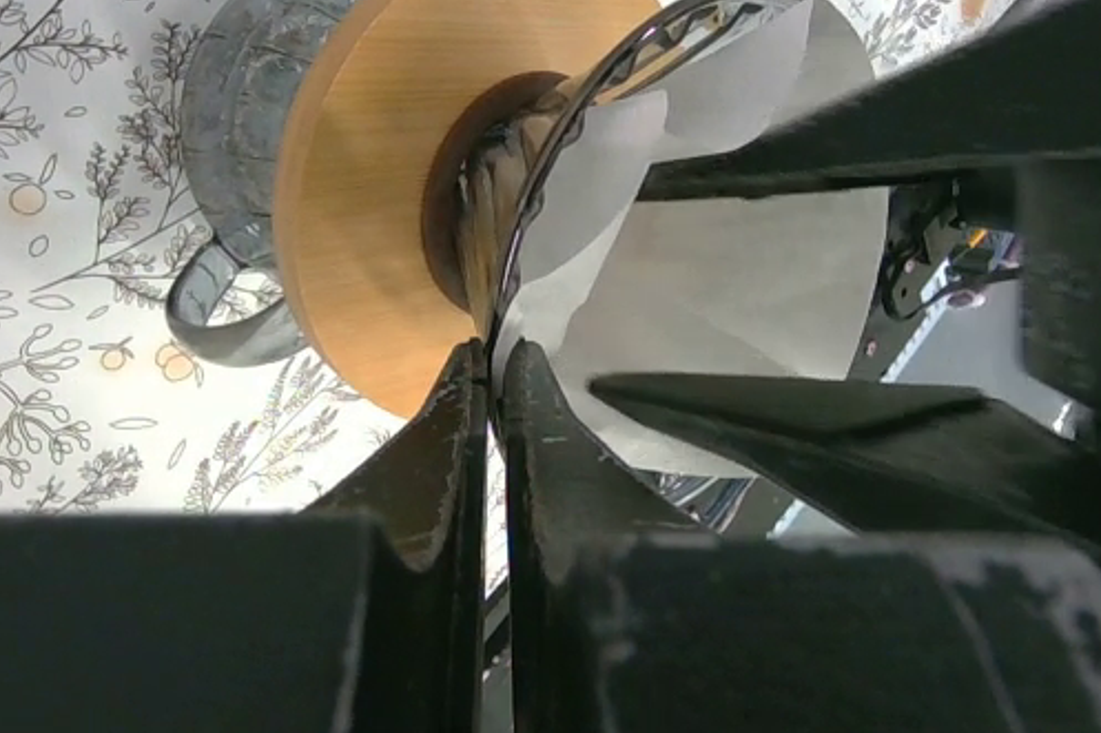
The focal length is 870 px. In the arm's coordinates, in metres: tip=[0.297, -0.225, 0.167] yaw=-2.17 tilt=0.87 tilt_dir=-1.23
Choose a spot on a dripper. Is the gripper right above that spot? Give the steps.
Dripper: at (397, 140)
Where the gripper would land: (371, 305)
Offset right in the picture ≈ 0.005 m
Offset up in the picture ≈ 0.035 m
Picture right, in the arm's axes = (cos(yaw), sin(yaw)) = (cos(-2.17), sin(-2.17)) = (-0.564, -0.826)
Picture up, in the arm's axes = (-sin(yaw), cos(yaw)) = (0.826, -0.564)
Move = offset right · picture right + offset up · picture up = 0.005 · (-0.564, -0.826) + 0.035 · (0.826, -0.564) = (0.026, -0.024) m
Target = tip + move = (0.297, -0.225) + (0.026, -0.024) = (0.323, -0.249) m
Distance to move = √(0.026² + (-0.024)²) = 0.035 m
Lined up (within 0.02 m)? 0.035 ≥ 0.02, so no
